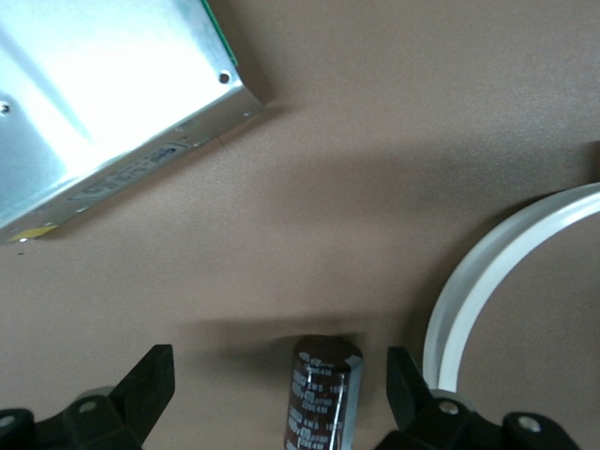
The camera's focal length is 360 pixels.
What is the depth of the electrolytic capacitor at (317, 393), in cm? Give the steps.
Physical size ≈ 2.8 cm
Endpoints: (290, 391), (358, 398)
Size in pixels = √((358 - 290)² + (398 - 391)²) = 68 px
Distance = focal length × physical size / size in pixels = 360 × 2.8 / 68 = 14.8 cm
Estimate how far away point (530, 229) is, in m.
0.133
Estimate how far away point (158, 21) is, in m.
0.118
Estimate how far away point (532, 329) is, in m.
0.162
